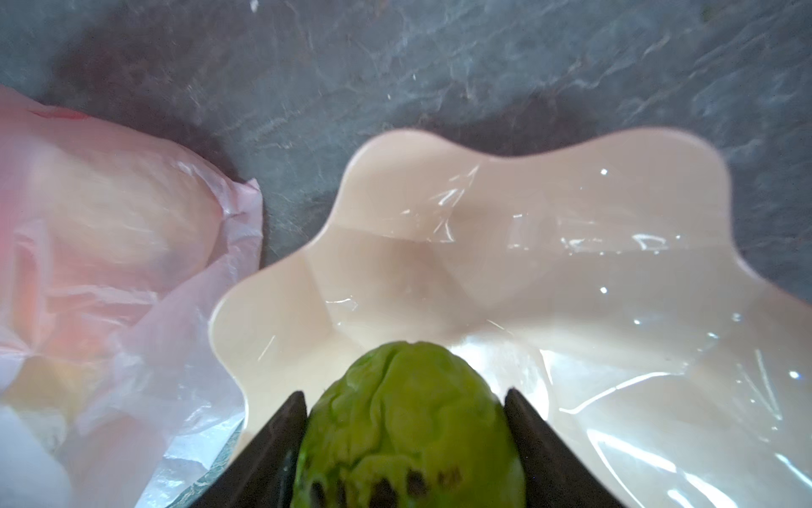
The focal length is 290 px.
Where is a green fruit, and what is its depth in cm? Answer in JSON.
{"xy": [407, 441], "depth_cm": 6.7}
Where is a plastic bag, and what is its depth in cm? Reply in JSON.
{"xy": [131, 233], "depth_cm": 14.4}
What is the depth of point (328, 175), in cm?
18.2
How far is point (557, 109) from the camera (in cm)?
15.6
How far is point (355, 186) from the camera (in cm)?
11.6
